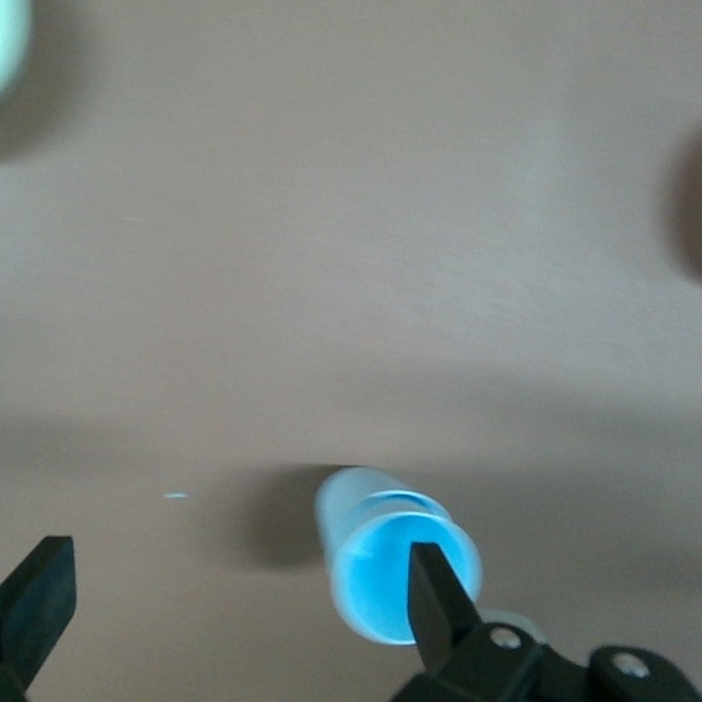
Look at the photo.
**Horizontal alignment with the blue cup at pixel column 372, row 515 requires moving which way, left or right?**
right

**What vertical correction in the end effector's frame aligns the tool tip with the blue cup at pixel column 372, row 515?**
43 mm down

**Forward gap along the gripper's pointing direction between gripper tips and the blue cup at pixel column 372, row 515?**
roughly 158 mm

